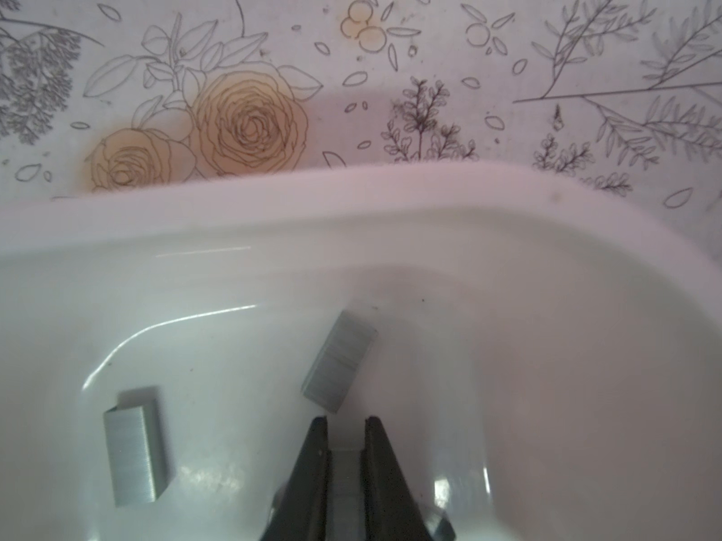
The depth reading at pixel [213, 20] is ten centimetres.
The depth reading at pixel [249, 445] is ten centimetres.
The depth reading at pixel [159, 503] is ten centimetres.
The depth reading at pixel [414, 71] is ten centimetres.
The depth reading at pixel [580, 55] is eleven centimetres.
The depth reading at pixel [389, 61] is ten centimetres.
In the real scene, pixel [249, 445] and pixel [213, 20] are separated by thirteen centimetres, point to point.
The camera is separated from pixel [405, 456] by ten centimetres.
